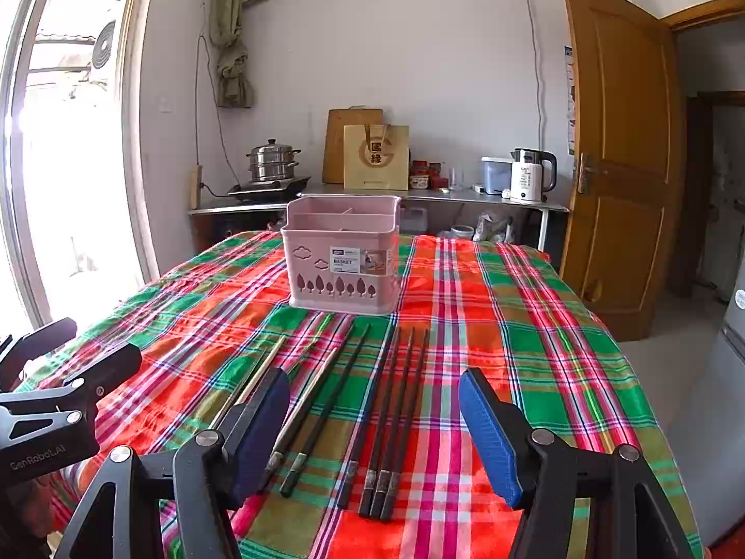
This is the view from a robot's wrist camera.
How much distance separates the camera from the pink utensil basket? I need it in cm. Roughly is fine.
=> Approx. 38 cm.
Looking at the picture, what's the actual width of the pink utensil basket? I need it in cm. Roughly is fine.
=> Approx. 15 cm.
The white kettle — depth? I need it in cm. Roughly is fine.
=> Approx. 118 cm.
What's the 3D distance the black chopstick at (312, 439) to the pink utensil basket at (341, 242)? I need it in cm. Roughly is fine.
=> Approx. 23 cm.
